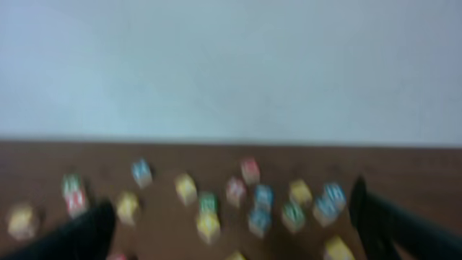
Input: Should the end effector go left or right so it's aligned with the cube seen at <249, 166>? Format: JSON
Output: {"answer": "right"}
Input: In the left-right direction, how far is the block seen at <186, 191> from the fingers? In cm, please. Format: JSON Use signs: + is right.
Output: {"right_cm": -8.5}
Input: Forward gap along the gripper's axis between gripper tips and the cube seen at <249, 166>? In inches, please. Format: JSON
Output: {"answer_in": 14.0}
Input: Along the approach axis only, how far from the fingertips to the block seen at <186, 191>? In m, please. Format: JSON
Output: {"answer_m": 0.294}
